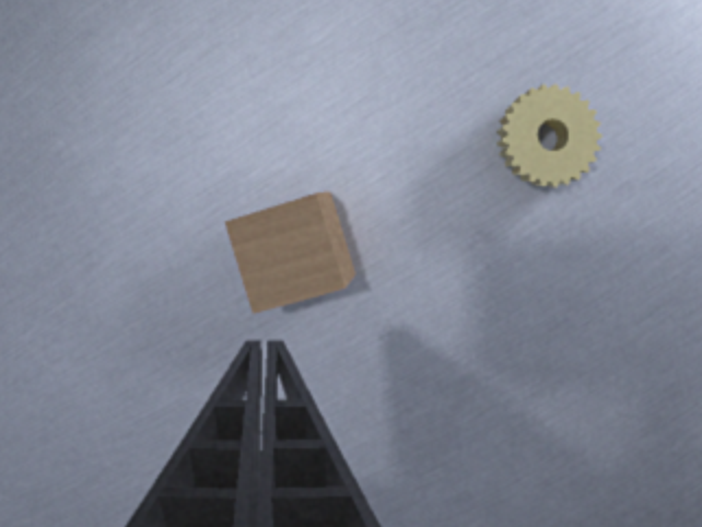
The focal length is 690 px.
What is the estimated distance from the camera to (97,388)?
0.218m

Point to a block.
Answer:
(291, 252)

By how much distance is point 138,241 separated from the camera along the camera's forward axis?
210 mm

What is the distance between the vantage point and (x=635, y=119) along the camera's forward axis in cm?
18.9

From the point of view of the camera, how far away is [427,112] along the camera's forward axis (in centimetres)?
19.5

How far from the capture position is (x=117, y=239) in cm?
21.1

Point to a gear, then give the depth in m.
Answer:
(567, 132), 0.175 m

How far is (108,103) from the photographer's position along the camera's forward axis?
206 millimetres

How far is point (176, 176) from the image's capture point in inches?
8.12

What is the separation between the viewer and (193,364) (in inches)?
8.38
